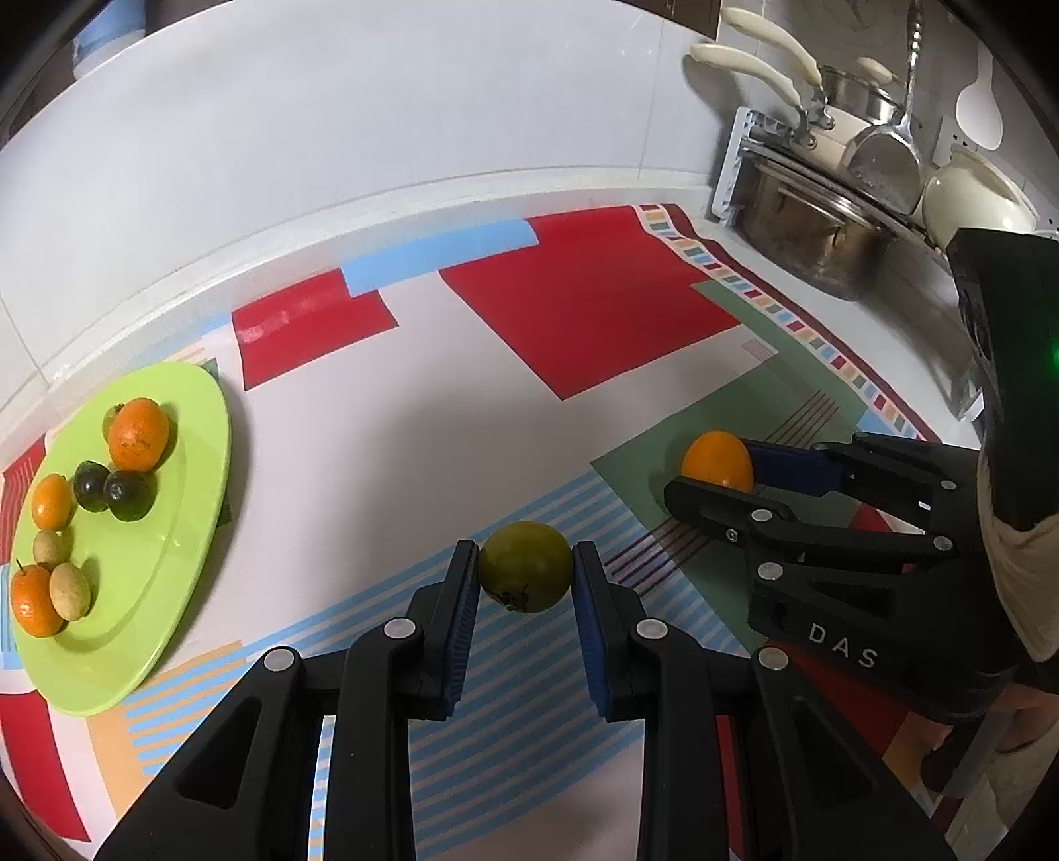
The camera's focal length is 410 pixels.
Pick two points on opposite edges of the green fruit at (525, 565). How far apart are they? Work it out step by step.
Physical size ~ 2.6 cm
Endpoints: (525, 521), (525, 612)
Size in pixels = 612 - 521 = 91 px
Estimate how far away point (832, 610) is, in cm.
6.6
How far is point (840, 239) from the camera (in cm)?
28.4
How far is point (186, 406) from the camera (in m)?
0.165
